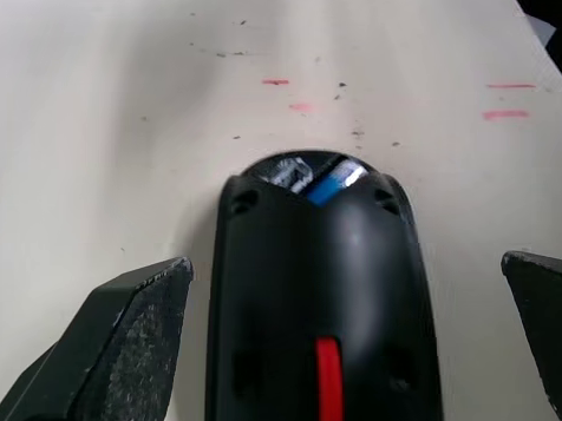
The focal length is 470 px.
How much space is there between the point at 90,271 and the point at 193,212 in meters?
0.04

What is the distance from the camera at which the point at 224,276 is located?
12.9 cm

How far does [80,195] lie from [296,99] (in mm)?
94

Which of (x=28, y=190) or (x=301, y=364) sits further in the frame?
(x=28, y=190)

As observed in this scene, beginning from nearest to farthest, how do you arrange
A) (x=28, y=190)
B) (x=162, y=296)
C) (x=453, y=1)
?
1. (x=162, y=296)
2. (x=28, y=190)
3. (x=453, y=1)

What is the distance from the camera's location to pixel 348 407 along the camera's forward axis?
10.3cm

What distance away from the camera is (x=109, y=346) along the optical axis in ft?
0.21

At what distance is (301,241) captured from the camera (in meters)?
0.13

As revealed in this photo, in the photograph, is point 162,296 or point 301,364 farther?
point 301,364

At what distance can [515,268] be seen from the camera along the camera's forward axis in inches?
3.69

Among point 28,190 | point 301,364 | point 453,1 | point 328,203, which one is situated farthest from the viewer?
point 453,1

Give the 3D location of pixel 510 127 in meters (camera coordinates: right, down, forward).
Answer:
(0.095, -0.034, 0.189)

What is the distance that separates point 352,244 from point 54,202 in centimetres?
10.5

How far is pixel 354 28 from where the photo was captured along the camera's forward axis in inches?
9.21

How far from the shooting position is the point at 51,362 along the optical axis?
0.203 ft

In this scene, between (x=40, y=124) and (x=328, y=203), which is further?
(x=40, y=124)

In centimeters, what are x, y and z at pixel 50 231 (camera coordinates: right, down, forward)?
(-7.6, 0.7, 15.8)

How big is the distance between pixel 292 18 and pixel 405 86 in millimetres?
74

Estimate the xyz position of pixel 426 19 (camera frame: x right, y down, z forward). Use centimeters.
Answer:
(7.6, -9.9, 23.9)

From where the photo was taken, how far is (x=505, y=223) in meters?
0.16

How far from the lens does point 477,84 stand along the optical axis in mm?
206

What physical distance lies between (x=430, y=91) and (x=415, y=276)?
106mm

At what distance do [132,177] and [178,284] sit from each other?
0.09m
